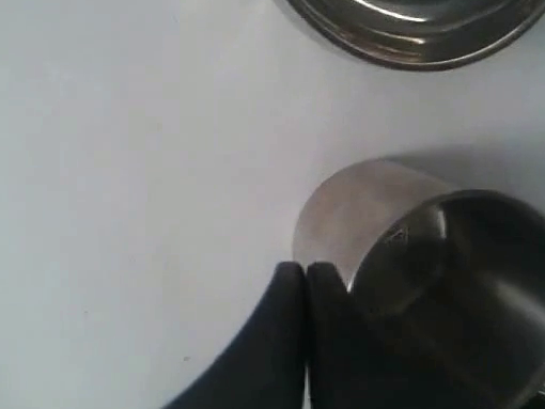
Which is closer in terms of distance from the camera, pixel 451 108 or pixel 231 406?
pixel 231 406

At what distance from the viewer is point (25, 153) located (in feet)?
0.67

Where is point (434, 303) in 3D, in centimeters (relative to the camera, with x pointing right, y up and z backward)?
(7.2, -4.4, -23.6)

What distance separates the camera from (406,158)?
236mm

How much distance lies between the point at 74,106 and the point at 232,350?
0.15 m

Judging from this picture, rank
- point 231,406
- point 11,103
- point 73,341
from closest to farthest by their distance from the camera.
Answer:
point 231,406 → point 11,103 → point 73,341

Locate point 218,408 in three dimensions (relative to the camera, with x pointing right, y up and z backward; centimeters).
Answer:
(-0.7, -2.5, -6.8)

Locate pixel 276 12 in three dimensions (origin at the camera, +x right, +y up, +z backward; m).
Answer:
(0.001, 0.080, -0.212)

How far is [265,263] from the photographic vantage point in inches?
9.11

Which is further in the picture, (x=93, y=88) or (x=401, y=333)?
(x=401, y=333)

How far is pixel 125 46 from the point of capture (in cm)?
20.4

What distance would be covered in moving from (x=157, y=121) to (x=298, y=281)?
0.13m

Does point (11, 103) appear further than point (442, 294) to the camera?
No

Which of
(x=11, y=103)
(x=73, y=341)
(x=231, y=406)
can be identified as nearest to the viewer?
(x=231, y=406)

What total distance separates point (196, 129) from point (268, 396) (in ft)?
0.52

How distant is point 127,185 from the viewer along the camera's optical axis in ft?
0.70

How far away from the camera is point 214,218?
0.733 ft

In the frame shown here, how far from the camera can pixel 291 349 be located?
0.08 metres

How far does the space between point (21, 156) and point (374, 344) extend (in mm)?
169

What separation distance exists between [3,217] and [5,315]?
3.9 cm

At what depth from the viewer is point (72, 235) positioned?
0.21 metres

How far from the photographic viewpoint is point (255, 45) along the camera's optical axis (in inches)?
8.41

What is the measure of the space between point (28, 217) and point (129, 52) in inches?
2.93
